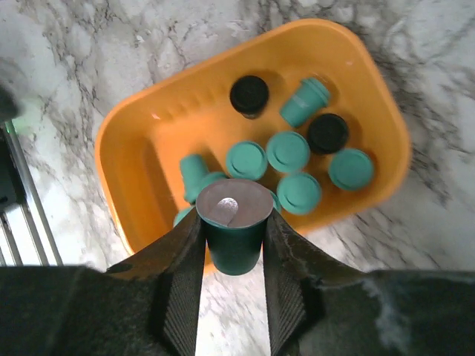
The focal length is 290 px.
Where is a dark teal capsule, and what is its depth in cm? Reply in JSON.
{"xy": [231, 251], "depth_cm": 12.9}
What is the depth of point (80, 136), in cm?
32.4
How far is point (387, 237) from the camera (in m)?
0.277
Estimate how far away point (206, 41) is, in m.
0.315
